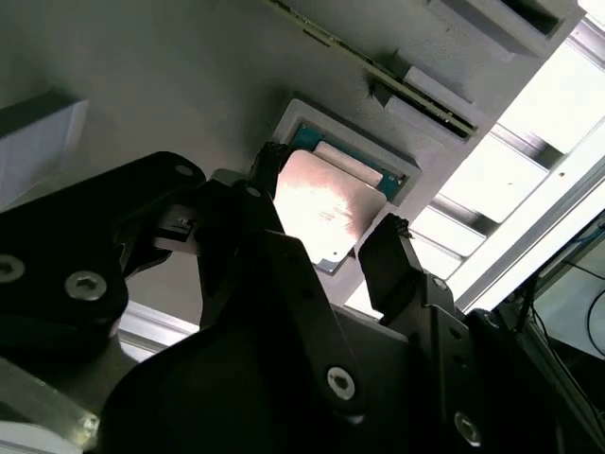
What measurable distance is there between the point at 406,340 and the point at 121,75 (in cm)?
13.2

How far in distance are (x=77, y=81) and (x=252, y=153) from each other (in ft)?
0.229

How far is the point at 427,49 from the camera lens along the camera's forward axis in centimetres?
13.1

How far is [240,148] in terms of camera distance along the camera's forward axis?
15.1cm

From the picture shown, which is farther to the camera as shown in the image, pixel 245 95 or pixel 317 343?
pixel 245 95

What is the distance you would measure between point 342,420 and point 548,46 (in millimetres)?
118

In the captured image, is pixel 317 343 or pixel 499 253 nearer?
pixel 317 343

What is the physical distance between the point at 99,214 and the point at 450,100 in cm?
10.5

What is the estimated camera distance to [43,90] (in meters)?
0.140

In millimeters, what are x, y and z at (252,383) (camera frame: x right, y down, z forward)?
(-8, 27, 65)

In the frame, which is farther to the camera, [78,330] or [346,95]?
[346,95]

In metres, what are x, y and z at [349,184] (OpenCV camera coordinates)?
(0.018, -0.015, 0.142)

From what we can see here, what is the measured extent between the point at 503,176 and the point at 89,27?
0.174 m

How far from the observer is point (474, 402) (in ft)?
0.240

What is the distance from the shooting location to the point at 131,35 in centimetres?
13.0

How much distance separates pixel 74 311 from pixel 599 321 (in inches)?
60.17

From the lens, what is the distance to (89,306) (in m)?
0.060

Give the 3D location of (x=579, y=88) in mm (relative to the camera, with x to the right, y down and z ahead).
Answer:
(109, -54, 145)

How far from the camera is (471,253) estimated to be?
187 millimetres

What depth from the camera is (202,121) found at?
146 mm

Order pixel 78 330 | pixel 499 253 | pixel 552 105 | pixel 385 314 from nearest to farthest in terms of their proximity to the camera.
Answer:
pixel 78 330, pixel 385 314, pixel 552 105, pixel 499 253

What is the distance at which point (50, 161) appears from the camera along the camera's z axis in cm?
14.0

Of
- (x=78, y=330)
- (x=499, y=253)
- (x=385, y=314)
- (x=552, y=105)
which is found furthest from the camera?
(x=499, y=253)
